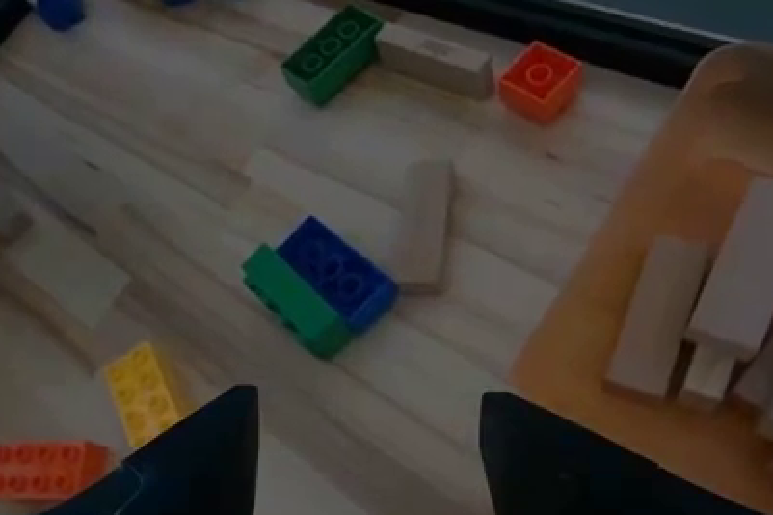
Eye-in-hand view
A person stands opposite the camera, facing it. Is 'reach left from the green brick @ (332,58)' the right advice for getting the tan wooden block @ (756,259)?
Yes.

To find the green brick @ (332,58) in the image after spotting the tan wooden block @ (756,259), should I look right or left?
Left.

